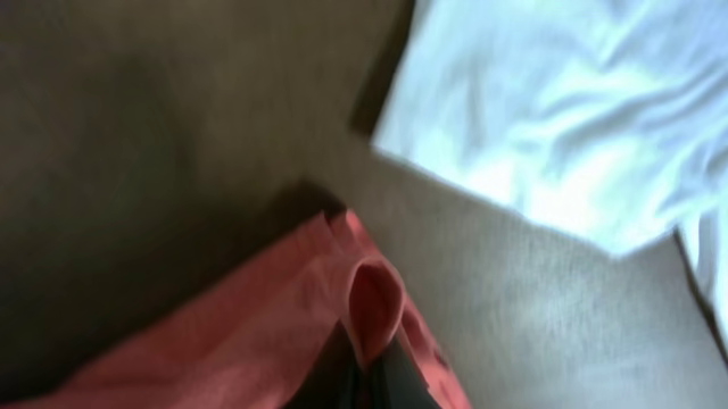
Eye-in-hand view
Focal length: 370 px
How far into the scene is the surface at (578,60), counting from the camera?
Estimated at 15.5cm.

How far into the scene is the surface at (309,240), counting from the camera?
Estimated at 17.4cm.

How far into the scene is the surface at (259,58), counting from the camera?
Estimated at 15.3cm.

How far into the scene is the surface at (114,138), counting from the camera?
Estimated at 15.8cm.

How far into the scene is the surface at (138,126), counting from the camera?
Estimated at 15.7cm.

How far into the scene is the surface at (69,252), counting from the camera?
Estimated at 17.1cm.

